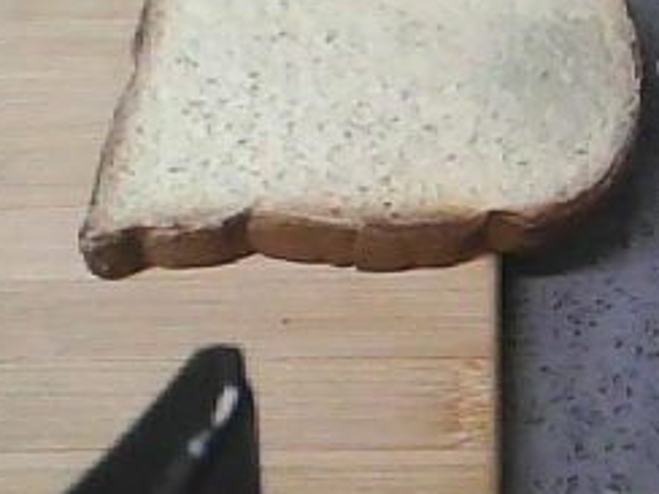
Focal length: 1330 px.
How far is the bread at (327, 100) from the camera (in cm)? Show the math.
Real size ≈ 13.6 cm
Opposite edges: (120, 104), (639, 96)
Size in pixels = √((639 − 120)² + (104 − 96)²) = 519 px
Depth = focal length × real size / size in pixels = 1330 × 13.6 / 519 = 34.9 cm
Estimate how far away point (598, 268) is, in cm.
35.0
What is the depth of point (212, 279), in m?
0.34
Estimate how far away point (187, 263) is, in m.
0.34
